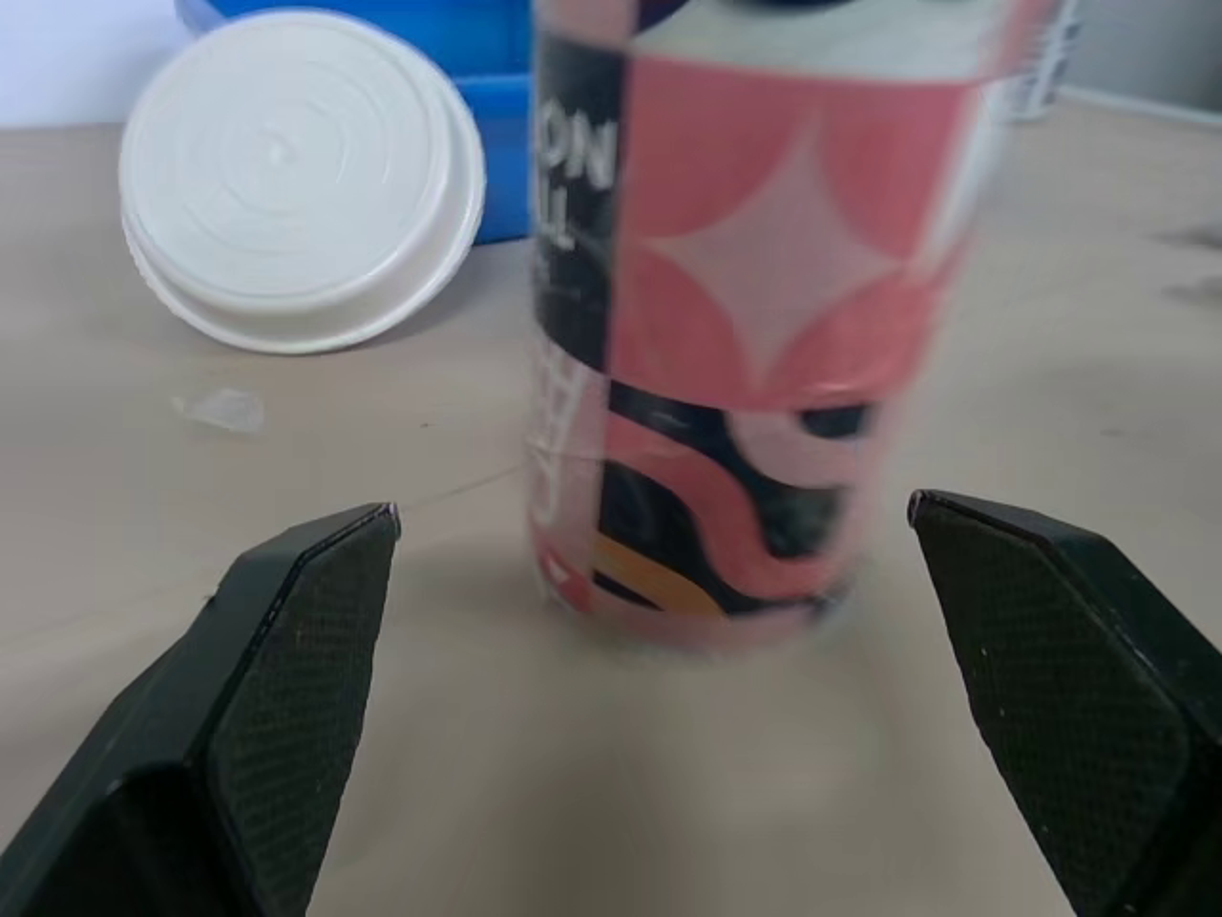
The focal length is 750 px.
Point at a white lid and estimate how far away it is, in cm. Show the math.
Pixel: (302, 161)
Edge pixels: (121, 182), (484, 182)
Apparent span = 484 − 121 = 363 px
Actual span ≈ 9.9 cm
Distance from the camera = focal length × actual span / apparent span = 750 × 9.9 / 363 = 20.5 cm
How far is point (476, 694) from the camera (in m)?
0.120
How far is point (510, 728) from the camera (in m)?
0.116
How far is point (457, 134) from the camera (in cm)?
22.1
